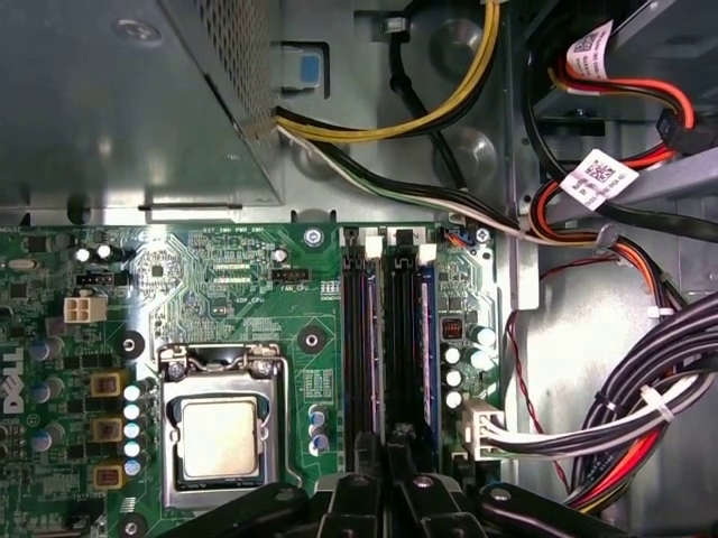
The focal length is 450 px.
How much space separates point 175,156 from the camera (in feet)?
0.395

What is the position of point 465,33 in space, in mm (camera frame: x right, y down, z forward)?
(51, -114, 208)

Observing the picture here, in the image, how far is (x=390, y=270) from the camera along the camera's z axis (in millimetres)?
182

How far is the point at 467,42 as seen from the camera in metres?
0.208

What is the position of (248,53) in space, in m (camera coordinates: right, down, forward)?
(-0.029, -0.058, 0.116)

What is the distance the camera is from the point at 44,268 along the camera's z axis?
7.16 inches

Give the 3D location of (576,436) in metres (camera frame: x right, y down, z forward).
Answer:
(0.073, 0.054, 0.146)

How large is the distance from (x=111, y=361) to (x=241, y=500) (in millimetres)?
117

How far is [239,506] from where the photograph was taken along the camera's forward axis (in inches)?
3.66

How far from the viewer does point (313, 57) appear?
20.3 cm

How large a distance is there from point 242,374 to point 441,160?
0.129m

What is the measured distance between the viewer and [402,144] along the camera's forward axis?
204 millimetres

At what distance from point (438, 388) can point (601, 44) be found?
12.8 centimetres

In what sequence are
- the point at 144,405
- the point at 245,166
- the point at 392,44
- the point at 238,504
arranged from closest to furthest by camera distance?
the point at 238,504
the point at 245,166
the point at 144,405
the point at 392,44

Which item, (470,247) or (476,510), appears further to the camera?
(470,247)

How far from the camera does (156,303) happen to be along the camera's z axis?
0.606 ft

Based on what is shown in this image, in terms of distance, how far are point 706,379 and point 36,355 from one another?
24.4cm

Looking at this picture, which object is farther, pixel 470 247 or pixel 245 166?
pixel 470 247

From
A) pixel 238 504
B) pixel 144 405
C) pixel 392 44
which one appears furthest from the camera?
pixel 392 44

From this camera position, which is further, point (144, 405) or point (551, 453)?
point (144, 405)

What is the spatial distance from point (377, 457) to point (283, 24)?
7.40 inches

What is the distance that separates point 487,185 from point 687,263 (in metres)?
0.085

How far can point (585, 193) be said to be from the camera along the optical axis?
0.131m
